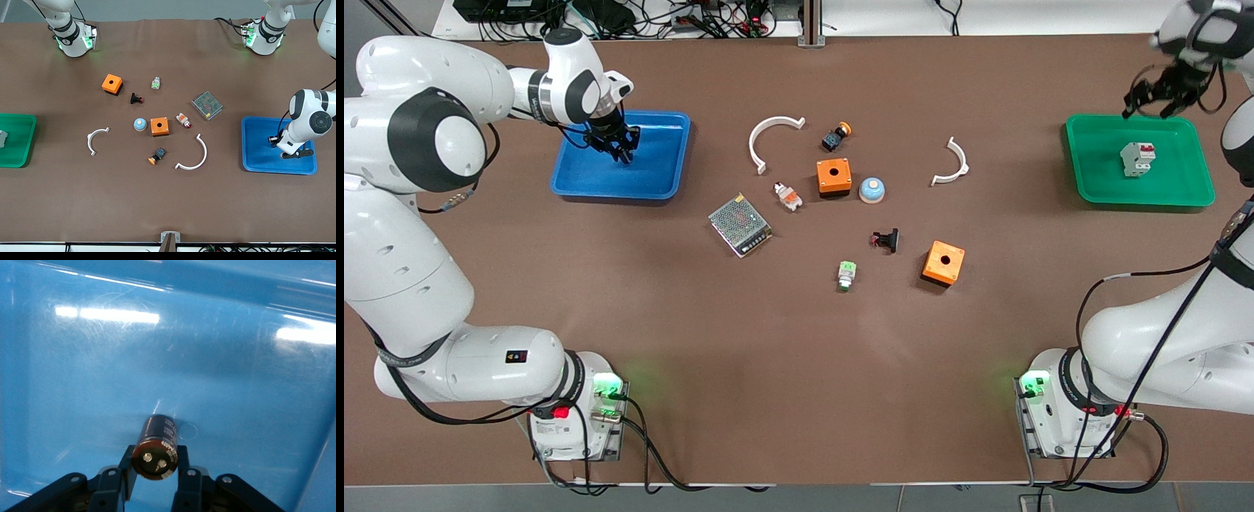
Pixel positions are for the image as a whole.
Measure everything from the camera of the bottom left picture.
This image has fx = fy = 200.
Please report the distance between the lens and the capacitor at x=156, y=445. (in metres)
Estimated at 0.127 metres.
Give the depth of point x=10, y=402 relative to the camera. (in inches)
It's about 7.1 inches away.
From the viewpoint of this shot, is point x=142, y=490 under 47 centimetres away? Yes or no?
Yes
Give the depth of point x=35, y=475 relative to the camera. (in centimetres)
Somewhere near 19.8 centimetres.
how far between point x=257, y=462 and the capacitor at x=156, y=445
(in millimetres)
Estimated: 104 millimetres.
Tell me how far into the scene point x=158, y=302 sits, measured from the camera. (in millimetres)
Close to 151 millimetres.
